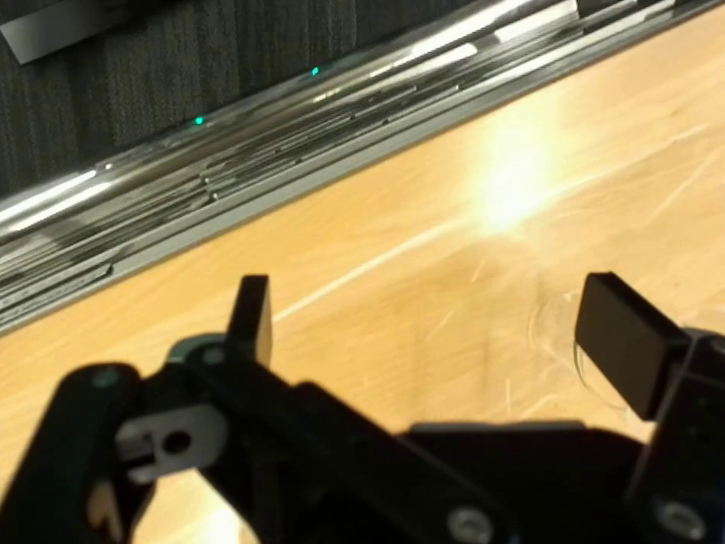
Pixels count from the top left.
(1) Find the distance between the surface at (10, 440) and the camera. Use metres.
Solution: 0.304 metres.
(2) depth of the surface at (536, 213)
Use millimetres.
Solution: 390 millimetres.
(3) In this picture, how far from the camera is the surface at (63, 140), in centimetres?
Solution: 101.7 centimetres.
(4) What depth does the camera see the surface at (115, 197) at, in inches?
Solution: 12.2 inches.
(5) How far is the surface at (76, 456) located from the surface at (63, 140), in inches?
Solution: 43.3 inches.
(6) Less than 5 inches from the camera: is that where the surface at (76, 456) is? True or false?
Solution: True.
